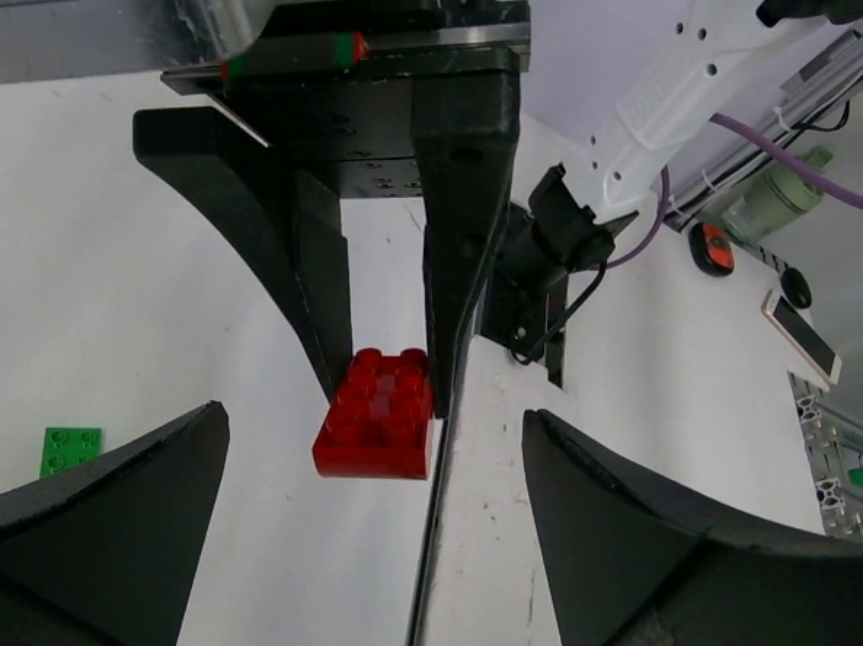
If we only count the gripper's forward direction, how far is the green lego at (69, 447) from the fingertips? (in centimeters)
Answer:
9.3
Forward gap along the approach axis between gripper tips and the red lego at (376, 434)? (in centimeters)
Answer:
0.5
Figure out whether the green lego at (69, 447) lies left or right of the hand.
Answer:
left
